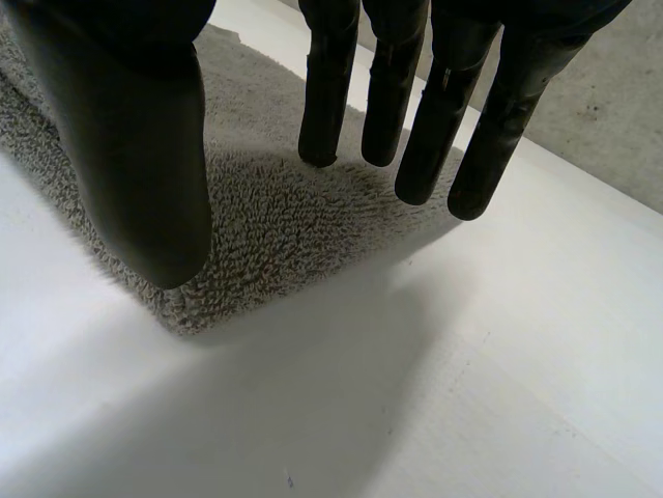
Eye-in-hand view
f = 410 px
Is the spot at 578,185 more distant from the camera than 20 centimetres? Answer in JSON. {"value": true}
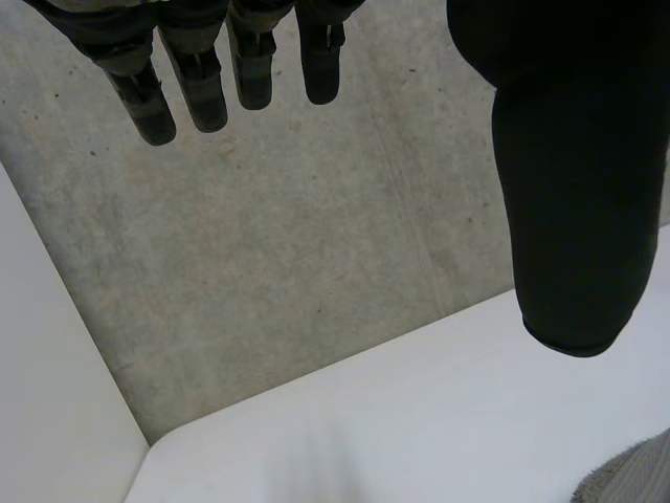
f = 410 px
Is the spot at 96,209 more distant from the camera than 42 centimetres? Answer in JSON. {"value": true}
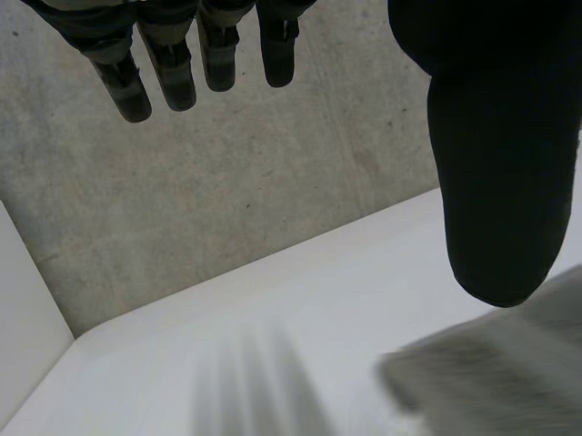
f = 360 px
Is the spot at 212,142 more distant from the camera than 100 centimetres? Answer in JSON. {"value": false}
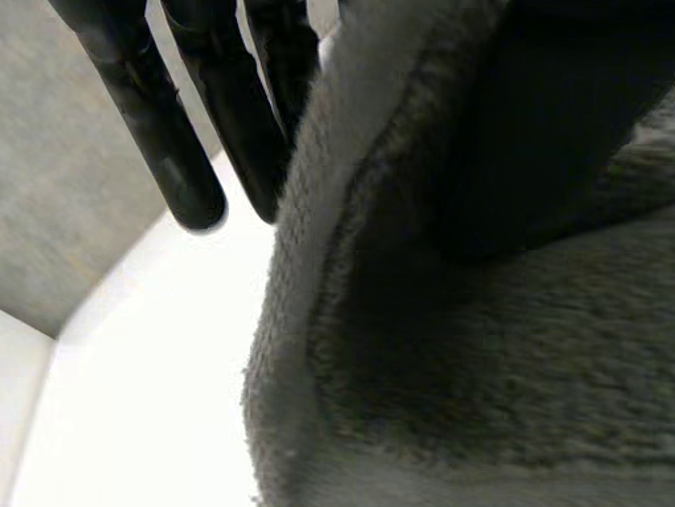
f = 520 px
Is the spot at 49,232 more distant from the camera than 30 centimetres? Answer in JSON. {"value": true}
